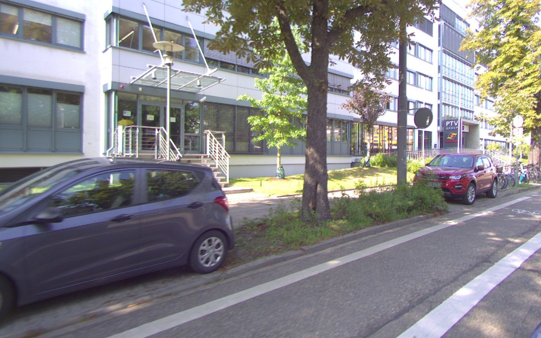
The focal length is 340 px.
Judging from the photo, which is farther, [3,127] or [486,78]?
[486,78]

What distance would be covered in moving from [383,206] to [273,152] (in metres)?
12.7

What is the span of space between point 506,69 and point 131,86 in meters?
22.9

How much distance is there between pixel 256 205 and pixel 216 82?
7194 mm

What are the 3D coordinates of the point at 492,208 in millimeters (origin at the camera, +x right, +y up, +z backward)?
(6519, -1127, -9603)

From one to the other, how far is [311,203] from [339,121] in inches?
718

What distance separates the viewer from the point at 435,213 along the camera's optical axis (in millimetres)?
8729

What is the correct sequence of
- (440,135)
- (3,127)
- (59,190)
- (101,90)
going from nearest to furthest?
(59,190) → (3,127) → (101,90) → (440,135)

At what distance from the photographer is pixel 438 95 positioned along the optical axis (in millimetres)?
38642

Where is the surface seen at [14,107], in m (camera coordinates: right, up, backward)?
(-10.05, 2.34, -13.57)

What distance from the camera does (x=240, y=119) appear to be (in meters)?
18.6

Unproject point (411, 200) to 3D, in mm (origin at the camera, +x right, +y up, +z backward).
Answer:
(3754, -806, -8771)

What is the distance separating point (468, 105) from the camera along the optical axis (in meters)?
43.8

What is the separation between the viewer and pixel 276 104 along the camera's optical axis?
15.2m

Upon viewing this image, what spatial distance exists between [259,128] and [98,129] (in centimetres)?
748

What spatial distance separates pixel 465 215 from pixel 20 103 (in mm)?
16250

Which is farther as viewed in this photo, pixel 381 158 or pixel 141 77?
pixel 381 158

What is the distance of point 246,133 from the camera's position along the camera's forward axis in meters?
19.0

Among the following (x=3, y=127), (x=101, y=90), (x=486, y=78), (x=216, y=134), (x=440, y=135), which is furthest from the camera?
(x=440, y=135)

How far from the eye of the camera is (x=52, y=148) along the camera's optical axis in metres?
14.4

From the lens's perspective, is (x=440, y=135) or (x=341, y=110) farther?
(x=440, y=135)

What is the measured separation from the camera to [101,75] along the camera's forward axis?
1508 cm

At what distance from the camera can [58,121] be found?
14.6 meters
